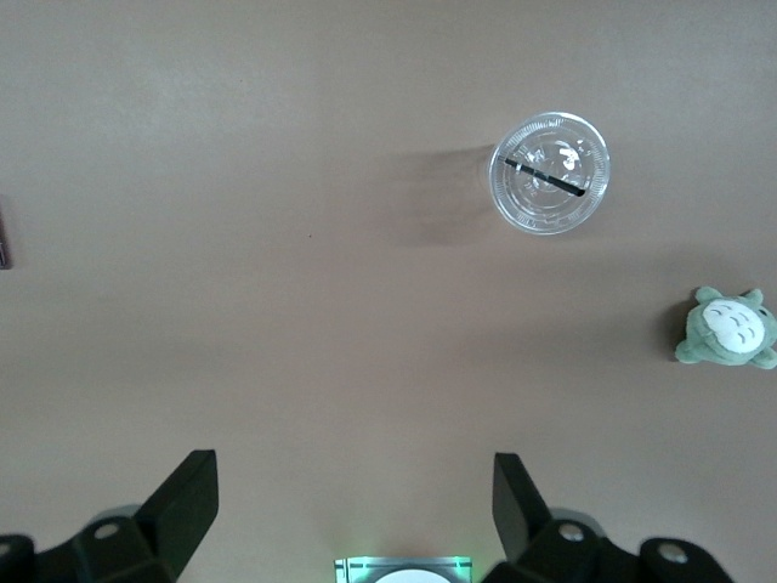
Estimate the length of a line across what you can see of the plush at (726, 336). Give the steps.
Actual span ≈ 7.5 cm
Endpoints: (725, 363), (730, 296)
Span in the image = √((730 - 725)² + (363 - 296)²) = 67 px
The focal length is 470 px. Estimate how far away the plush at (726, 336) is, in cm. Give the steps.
Depth = focal length · actual span / span in the image = 470 · 7.5 / 67 = 52.6 cm
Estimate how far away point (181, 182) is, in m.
0.527
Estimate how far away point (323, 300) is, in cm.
56.5
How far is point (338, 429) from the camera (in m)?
0.614
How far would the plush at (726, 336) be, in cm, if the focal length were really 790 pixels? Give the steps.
Depth = focal length · actual span / span in the image = 790 · 7.5 / 67 = 88.4 cm
